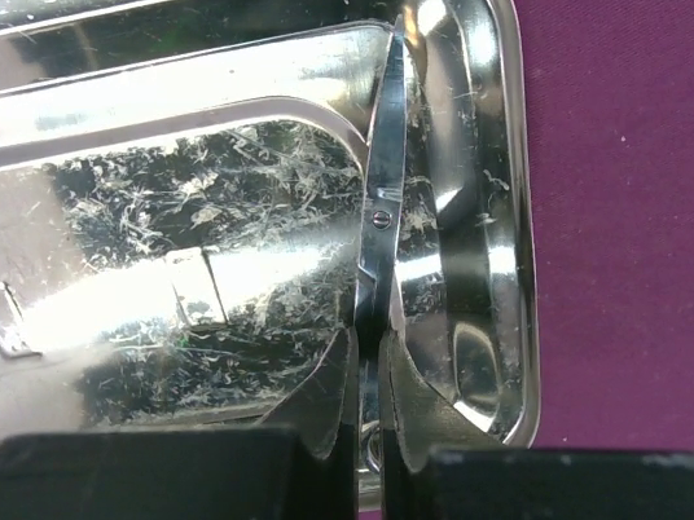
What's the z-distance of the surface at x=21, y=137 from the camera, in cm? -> roughly 13.7cm
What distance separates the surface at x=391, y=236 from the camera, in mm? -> roughly 136mm
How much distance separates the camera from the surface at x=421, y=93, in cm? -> roughly 12.7cm
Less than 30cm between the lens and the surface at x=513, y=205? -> yes
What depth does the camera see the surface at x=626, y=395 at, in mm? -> roughly 157mm
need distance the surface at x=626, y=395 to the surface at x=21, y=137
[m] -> roughly 0.191m
